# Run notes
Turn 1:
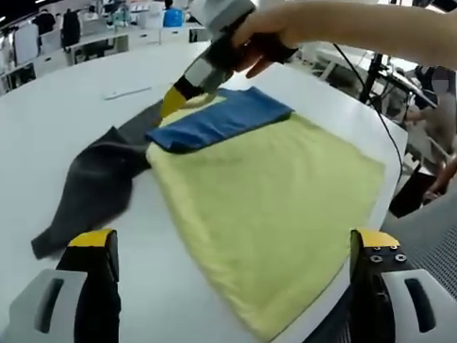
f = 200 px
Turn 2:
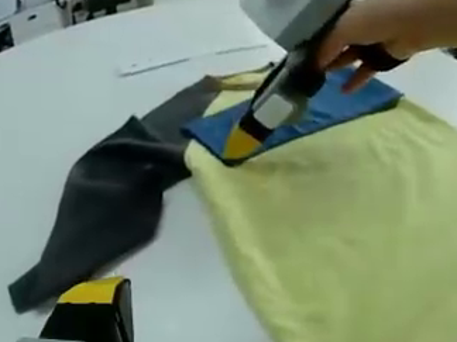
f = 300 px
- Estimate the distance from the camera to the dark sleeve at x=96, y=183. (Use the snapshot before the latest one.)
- 227 mm
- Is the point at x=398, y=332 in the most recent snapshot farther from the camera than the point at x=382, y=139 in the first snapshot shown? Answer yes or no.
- no
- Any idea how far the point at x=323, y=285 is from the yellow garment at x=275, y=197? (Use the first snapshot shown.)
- 127 mm
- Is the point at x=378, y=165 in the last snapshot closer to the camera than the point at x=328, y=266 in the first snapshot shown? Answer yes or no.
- no
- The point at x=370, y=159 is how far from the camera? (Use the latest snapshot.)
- 286 mm
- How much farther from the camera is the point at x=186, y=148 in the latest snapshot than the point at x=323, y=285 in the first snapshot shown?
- 144 mm
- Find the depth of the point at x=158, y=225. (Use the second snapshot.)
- 245 mm
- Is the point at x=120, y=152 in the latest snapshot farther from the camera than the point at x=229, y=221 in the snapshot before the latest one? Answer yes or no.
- yes
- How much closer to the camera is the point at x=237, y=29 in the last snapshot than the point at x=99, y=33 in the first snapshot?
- 1191 mm
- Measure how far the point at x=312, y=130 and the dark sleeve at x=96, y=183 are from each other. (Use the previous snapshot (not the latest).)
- 396 mm
